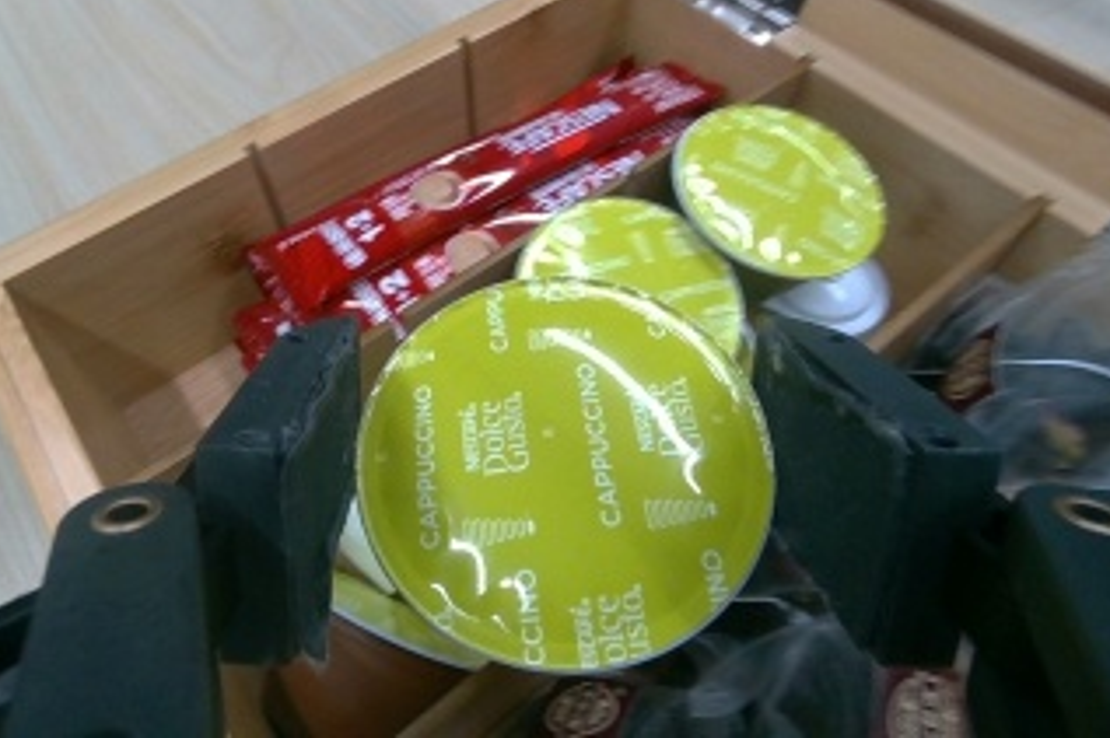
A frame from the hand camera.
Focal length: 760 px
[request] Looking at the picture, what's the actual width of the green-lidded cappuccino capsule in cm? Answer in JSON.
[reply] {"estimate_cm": 4.4}
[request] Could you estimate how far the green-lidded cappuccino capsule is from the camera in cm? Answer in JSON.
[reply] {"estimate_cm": 8.0}
